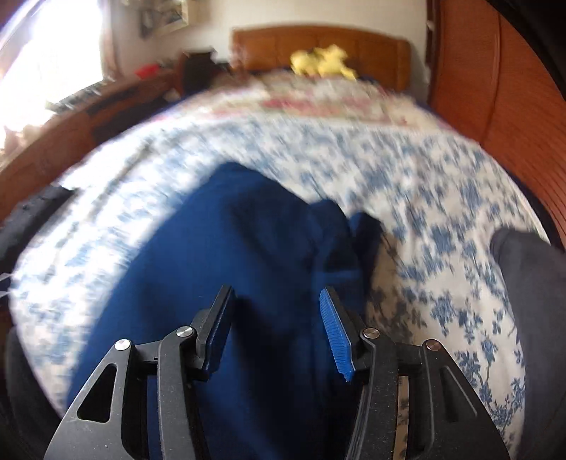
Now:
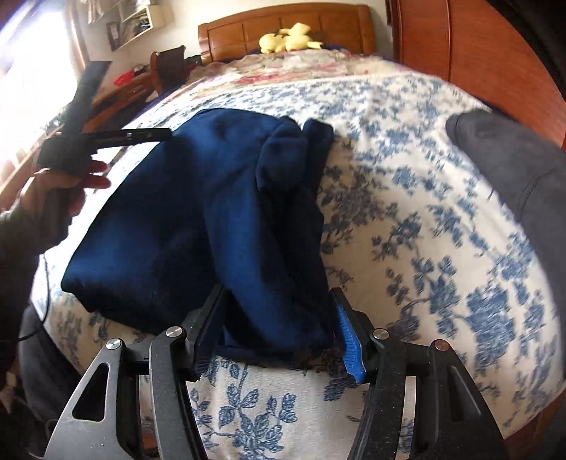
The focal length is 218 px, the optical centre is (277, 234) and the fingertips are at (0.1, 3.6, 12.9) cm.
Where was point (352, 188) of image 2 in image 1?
[391, 321]
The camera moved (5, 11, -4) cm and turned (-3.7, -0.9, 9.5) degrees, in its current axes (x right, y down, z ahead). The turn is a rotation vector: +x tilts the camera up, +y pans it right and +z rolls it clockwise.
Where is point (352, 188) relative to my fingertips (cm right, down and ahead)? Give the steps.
Match in image 1: (391, 321)
Lens distortion: too large to triangulate
Depth ≈ 22.6 cm
Right of the camera ≈ 8.3 cm
Down from the camera ≈ -5.1 cm
Offset = (right, down, depth) − fingertips = (8.3, -5.1, 22.6) − (0.1, 3.6, 12.9) = (8.2, -8.7, 9.7) cm
Between the fingers? no
